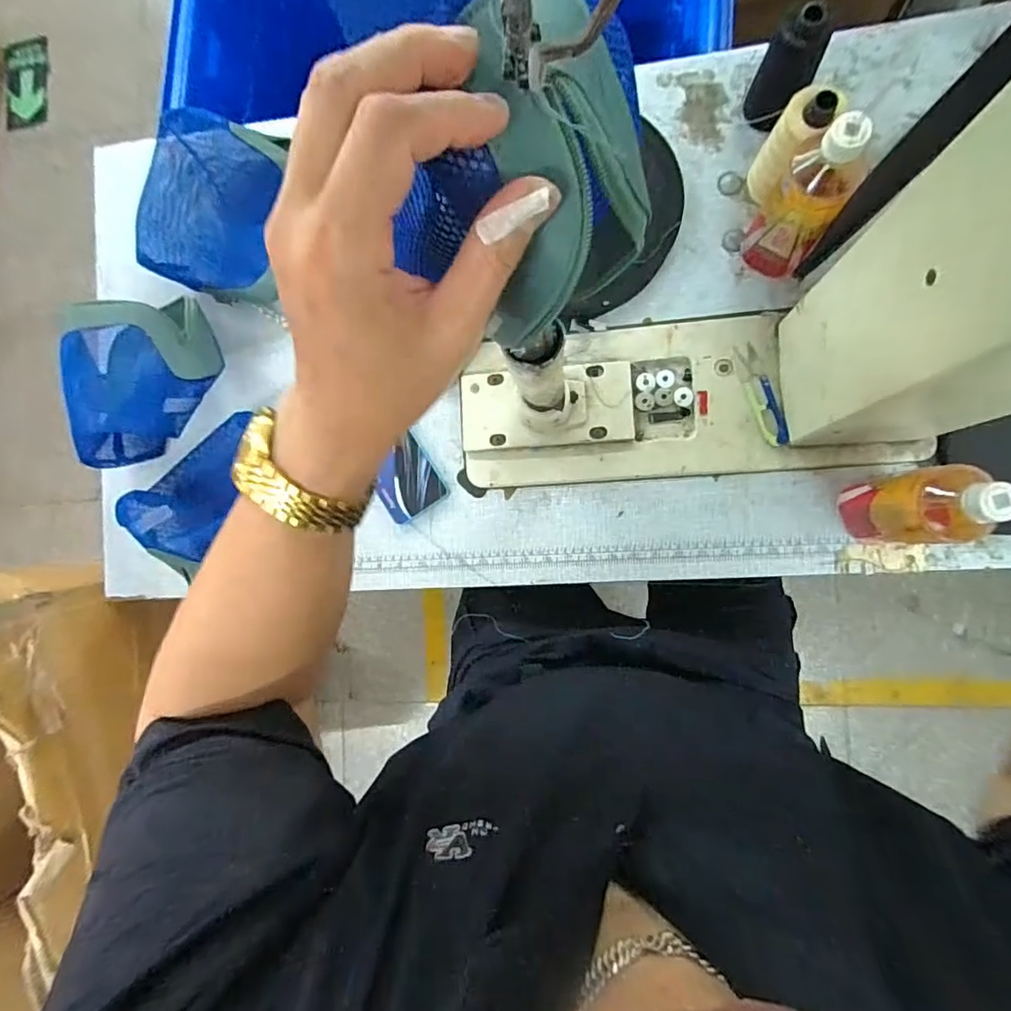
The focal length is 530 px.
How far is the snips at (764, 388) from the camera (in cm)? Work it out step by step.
Edges: (745, 344), (782, 447)
Actual size ≈ 12.1 cm
Apparent size = √((782 - 745)² + (447 - 344)²) = 109 px
Depth = focal length · actual size / apparent size = 530 · 12.1 / 109 = 58.8 cm
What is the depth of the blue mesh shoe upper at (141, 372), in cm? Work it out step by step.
Edges: (125, 300), (125, 467)
Actual size ≈ 19.4 cm
Apparent size = 467 - 300 = 167 px
Depth = focal length · actual size / apparent size = 530 · 19.4 / 167 = 61.6 cm
